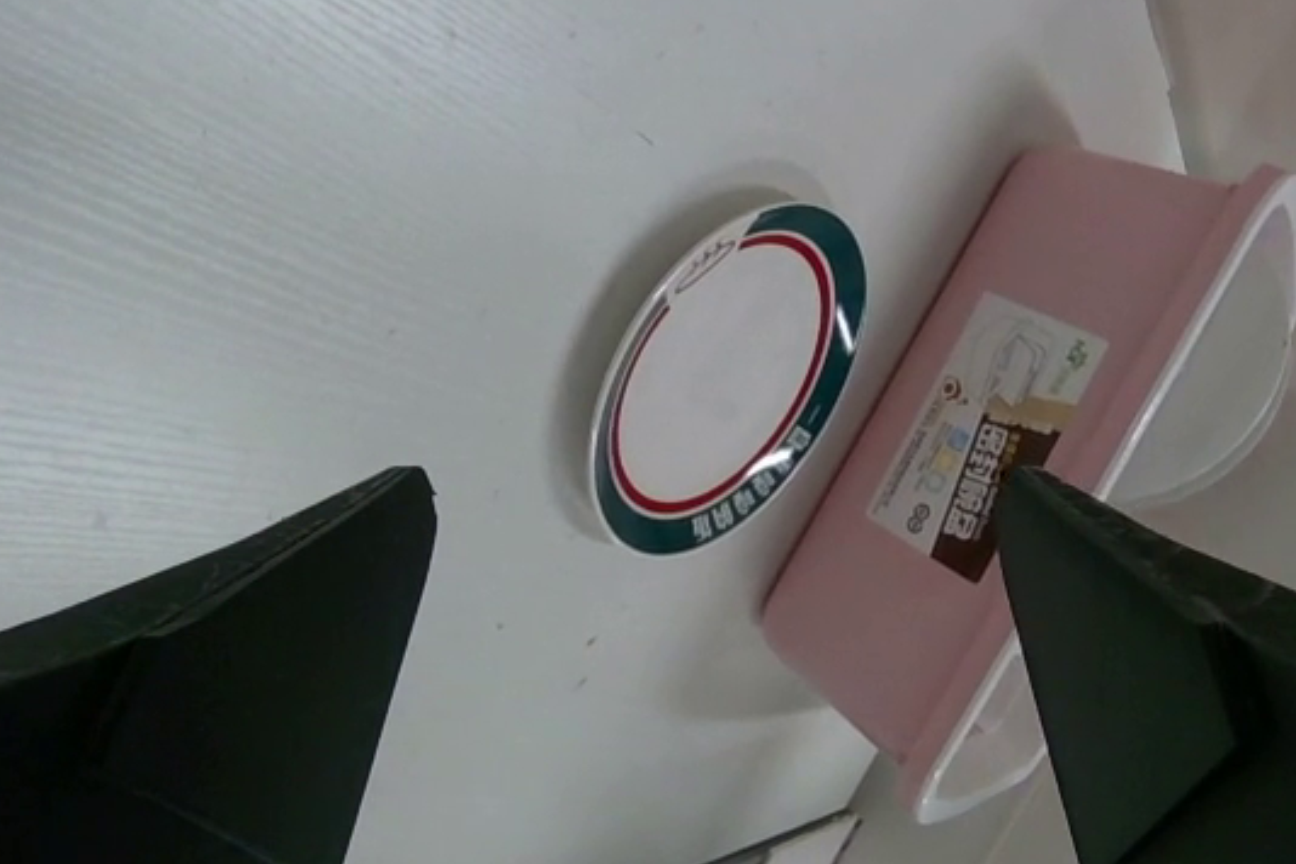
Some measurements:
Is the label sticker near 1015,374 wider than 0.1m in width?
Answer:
No.
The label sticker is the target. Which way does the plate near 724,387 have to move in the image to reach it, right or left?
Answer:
Right.
